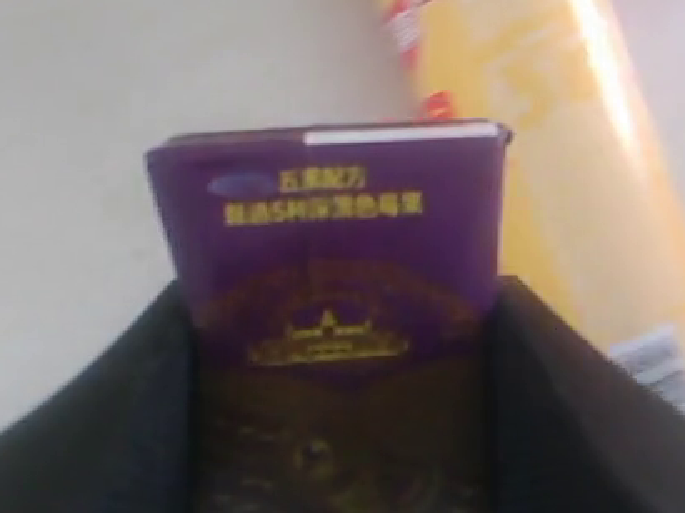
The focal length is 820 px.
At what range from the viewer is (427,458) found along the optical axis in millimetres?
112

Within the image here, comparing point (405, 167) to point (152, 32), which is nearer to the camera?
point (405, 167)

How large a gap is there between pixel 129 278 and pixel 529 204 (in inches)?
5.27

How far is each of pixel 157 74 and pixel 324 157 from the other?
0.20 metres

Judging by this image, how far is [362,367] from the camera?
0.11 meters

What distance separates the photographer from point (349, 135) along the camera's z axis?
0.338 feet

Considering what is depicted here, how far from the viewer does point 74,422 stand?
8.5 centimetres

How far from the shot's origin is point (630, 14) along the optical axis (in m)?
0.33

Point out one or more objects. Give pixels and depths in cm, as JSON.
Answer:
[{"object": "purple carton", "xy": [327, 199], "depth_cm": 10.4}]

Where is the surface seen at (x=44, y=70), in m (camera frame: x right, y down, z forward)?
(-0.100, -0.062, 0.272)

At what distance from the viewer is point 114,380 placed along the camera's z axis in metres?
0.10

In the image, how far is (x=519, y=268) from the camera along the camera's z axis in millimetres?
251

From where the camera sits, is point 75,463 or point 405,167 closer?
point 75,463

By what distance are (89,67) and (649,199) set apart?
0.19 metres

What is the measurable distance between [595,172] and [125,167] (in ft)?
0.50

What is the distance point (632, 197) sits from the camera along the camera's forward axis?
0.25m

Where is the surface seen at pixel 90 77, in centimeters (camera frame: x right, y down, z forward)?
(-8.6, -6.1, 27.6)
